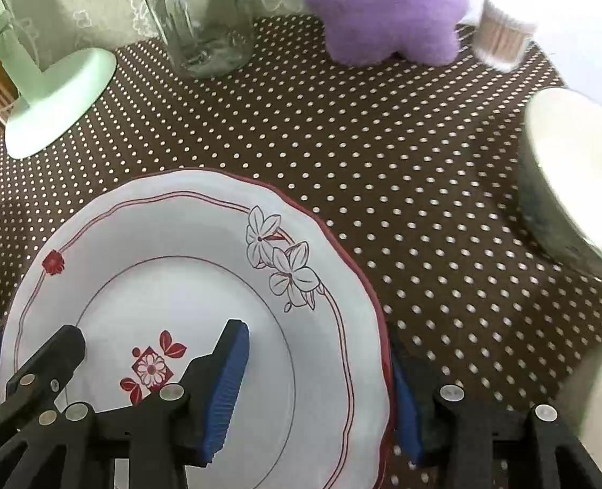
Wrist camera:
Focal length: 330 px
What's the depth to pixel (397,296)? 171 millimetres.
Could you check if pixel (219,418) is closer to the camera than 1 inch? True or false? False.
